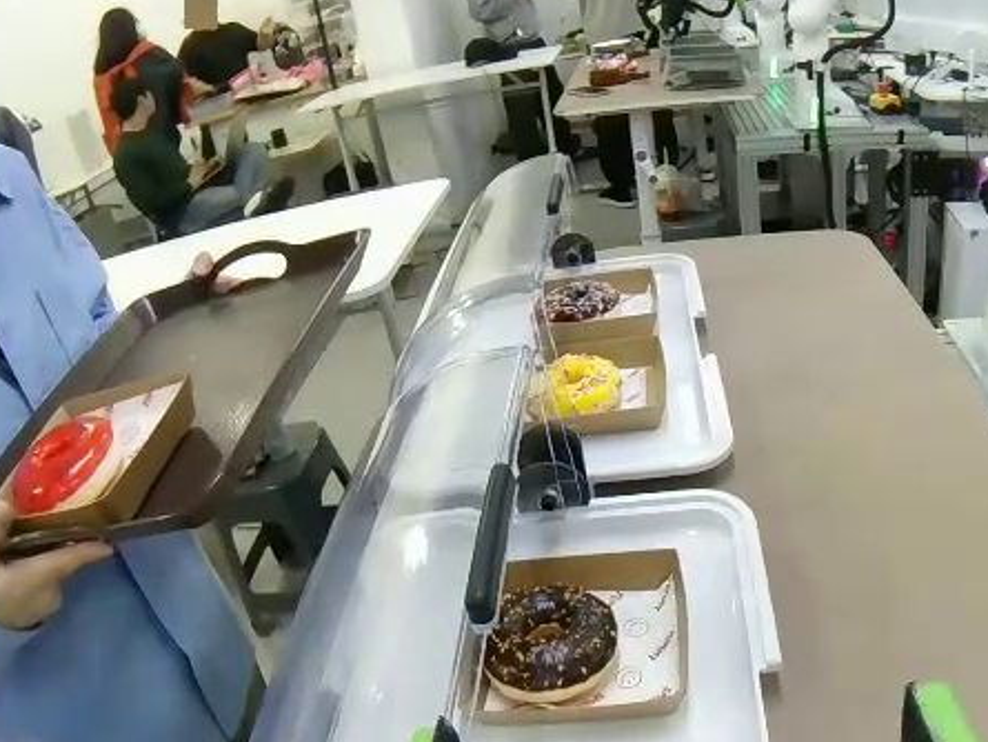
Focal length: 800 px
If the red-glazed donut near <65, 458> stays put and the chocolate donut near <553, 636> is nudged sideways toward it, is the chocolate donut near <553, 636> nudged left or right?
left

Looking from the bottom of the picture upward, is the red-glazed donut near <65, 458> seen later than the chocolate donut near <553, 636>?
yes

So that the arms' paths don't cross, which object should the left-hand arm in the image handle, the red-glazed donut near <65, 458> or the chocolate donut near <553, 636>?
the red-glazed donut

